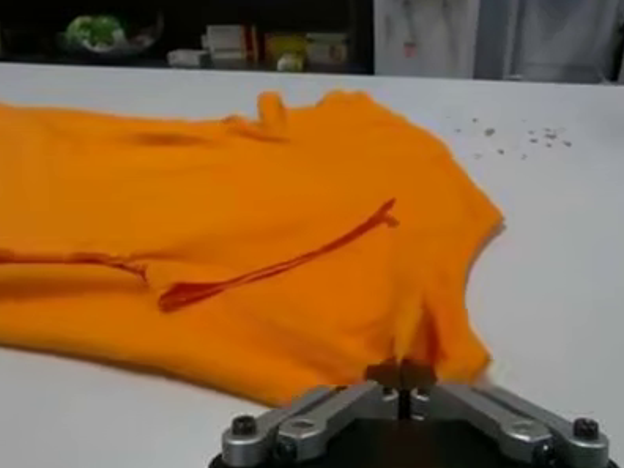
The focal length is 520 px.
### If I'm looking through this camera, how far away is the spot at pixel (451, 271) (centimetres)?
roughly 28.9 centimeters

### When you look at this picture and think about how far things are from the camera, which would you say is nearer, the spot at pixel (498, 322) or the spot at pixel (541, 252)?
the spot at pixel (498, 322)

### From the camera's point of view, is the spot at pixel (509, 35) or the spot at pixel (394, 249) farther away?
the spot at pixel (509, 35)

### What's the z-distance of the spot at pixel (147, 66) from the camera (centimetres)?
roughly 189.3 centimeters

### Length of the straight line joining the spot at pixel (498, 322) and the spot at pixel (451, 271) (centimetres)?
roughly 4.1 centimeters

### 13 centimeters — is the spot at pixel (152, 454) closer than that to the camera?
no

